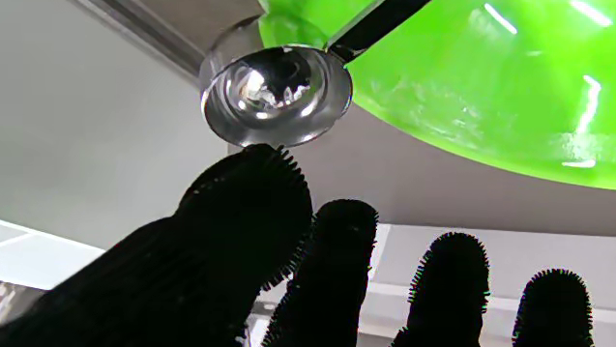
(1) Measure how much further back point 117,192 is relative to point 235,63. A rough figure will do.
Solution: 0.09 metres
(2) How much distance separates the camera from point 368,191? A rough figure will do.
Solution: 0.42 metres
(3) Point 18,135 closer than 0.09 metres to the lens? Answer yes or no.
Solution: no
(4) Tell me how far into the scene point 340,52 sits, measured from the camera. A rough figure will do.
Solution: 0.12 metres
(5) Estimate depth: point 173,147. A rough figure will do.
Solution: 0.23 metres
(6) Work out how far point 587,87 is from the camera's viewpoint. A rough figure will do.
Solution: 0.15 metres
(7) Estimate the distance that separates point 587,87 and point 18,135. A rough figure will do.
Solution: 0.17 metres
